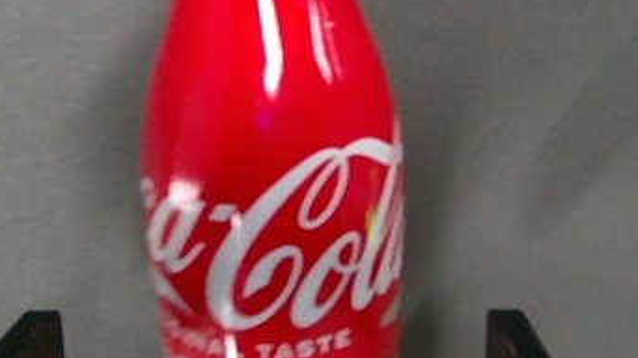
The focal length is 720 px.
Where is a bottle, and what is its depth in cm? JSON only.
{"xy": [273, 159], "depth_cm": 11.1}
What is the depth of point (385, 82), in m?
0.128
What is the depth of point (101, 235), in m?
0.166
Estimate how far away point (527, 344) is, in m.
0.122
